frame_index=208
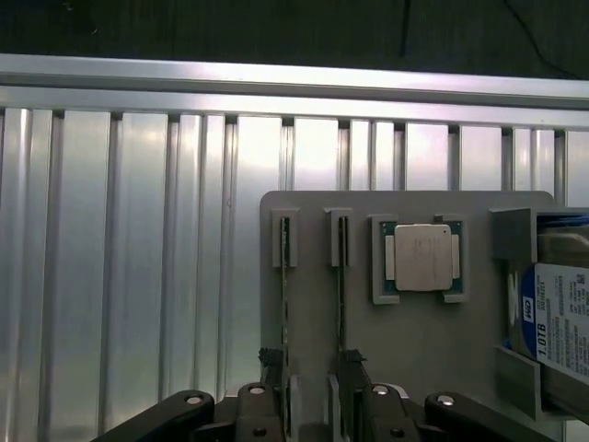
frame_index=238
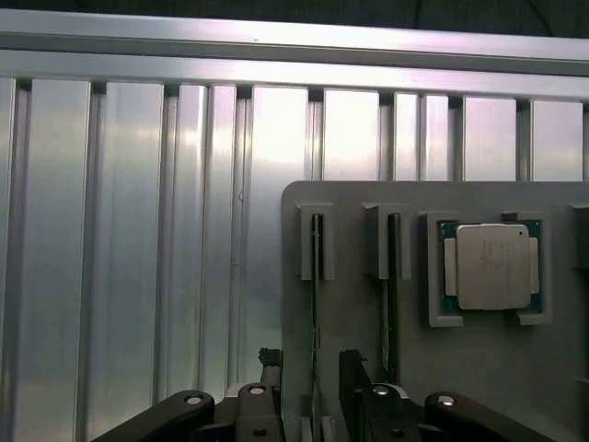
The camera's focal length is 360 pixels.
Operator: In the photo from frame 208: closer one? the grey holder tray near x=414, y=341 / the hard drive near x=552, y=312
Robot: The hard drive
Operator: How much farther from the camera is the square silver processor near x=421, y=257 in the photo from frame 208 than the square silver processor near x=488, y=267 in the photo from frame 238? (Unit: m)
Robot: 0.054 meters
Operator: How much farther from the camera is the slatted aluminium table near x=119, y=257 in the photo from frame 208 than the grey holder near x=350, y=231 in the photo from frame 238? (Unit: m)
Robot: 0.055 meters
